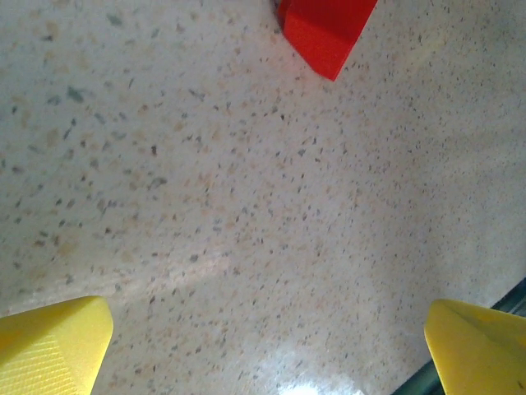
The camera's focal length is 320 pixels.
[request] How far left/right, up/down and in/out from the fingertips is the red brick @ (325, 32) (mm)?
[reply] 21 millimetres to the right, 74 millimetres up and 69 millimetres forward to get there.
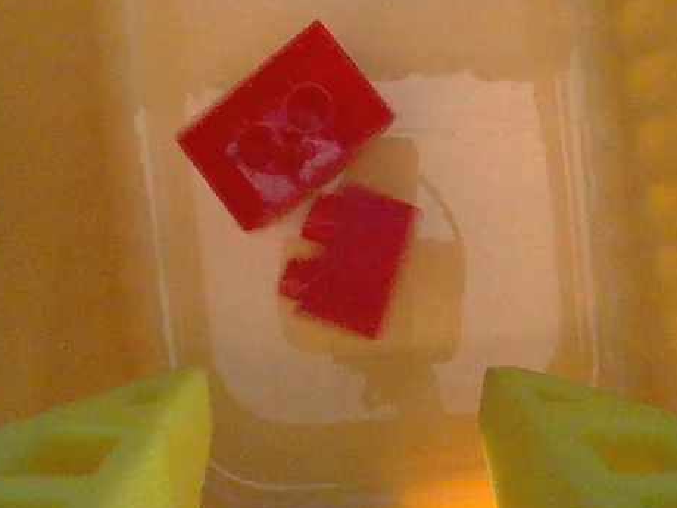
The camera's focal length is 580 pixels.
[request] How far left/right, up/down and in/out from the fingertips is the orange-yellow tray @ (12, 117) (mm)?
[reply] 74 millimetres to the left, 29 millimetres up and 52 millimetres forward to get there.
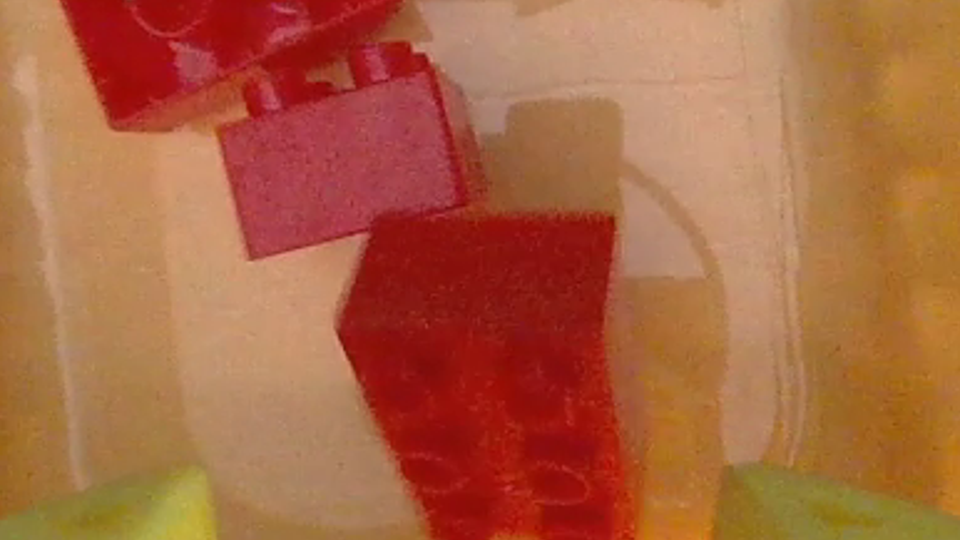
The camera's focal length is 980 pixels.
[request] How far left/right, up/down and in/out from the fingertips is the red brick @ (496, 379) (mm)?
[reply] 4 millimetres to the right, 1 millimetre up and 18 millimetres forward to get there.
